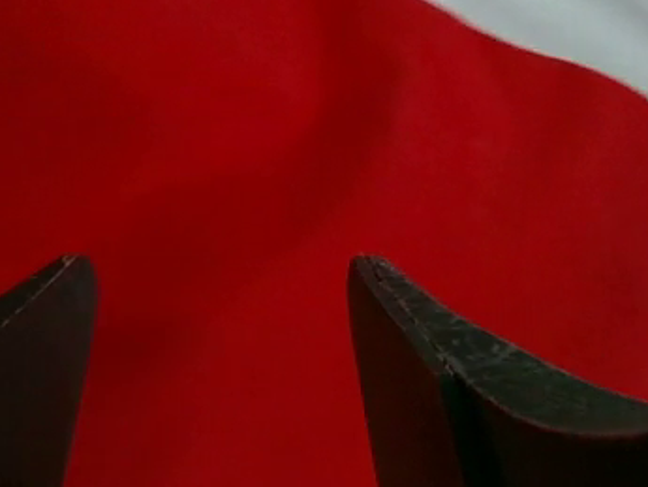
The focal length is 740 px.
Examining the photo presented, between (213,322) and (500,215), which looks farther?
(500,215)

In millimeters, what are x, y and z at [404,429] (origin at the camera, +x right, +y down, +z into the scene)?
(11, 25, 105)

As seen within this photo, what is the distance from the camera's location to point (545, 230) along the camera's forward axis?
0.996 ft

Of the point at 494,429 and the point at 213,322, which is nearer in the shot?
the point at 494,429

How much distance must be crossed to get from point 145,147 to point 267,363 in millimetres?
73

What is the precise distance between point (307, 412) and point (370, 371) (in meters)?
0.103

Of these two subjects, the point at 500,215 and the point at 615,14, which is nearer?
the point at 500,215

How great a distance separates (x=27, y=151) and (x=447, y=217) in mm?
146

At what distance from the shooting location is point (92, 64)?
194mm

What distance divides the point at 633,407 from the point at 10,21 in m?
0.169

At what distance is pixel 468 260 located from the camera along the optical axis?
0.273 meters

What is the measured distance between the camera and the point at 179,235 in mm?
209

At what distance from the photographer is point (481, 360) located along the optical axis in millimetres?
93

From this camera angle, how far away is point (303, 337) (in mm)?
227

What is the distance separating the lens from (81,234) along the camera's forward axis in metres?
0.195

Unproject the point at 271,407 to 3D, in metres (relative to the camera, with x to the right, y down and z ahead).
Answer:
(-0.016, 0.048, 0.221)

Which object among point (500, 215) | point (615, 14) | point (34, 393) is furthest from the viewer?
point (615, 14)

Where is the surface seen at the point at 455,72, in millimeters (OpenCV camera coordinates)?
(48, -62, 270)

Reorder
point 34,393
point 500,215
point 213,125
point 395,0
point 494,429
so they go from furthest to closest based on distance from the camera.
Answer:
point 500,215, point 395,0, point 213,125, point 34,393, point 494,429

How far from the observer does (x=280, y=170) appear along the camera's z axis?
0.751 feet

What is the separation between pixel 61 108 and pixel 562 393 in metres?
0.154

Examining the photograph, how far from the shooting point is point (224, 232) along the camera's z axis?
21.6 centimetres
